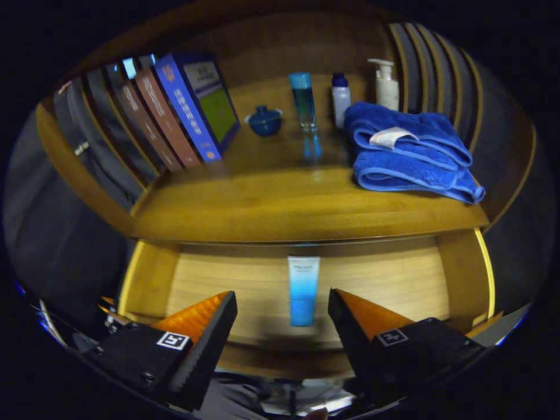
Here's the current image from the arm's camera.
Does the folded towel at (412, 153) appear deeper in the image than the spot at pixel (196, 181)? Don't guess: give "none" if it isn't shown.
No.
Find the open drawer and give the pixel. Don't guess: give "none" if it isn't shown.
(394, 280)
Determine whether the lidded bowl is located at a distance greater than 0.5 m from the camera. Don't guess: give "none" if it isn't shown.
No.
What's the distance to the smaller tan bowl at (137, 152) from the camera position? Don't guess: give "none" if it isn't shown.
none
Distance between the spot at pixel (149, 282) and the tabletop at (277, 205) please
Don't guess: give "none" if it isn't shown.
0.258 m.
